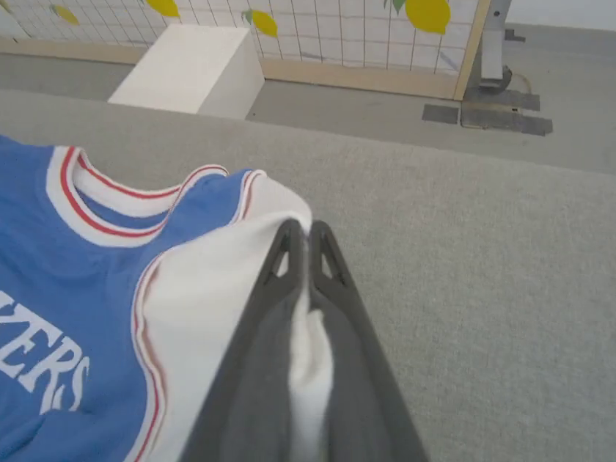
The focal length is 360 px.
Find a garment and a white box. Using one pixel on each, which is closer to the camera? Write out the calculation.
Garment: at (35, 287), depth ~ 22.6 cm
White box: at (194, 75), depth ~ 75.6 cm
Comparison: 22.6 < 75.6
Answer: garment
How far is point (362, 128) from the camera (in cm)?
79.3
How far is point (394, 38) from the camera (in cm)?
71.9
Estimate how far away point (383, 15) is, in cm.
68.7
